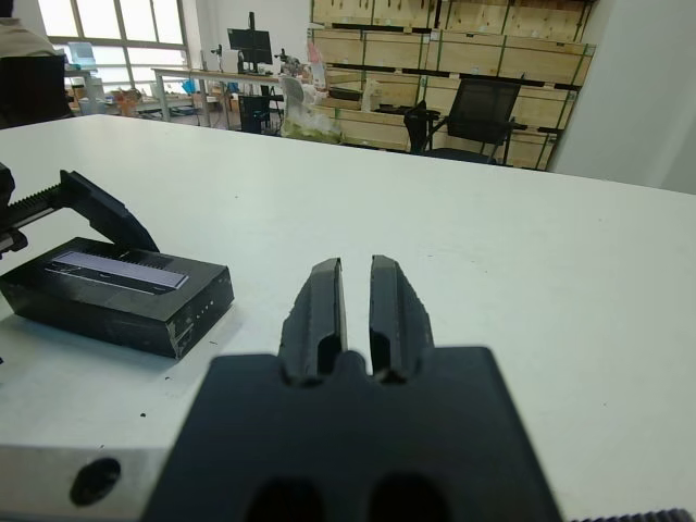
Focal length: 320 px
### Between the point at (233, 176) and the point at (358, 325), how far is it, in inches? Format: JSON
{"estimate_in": 14.2}

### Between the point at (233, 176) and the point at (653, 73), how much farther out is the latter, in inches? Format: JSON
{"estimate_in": 59.2}

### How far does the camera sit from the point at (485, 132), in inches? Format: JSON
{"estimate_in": 90.3}

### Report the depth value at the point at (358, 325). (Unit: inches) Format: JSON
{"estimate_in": 7.5}

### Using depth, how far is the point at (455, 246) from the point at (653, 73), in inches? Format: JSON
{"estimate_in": 107.2}

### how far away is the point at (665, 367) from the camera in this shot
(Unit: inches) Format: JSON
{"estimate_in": 7.5}

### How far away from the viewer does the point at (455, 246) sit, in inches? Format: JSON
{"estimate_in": 12.3}

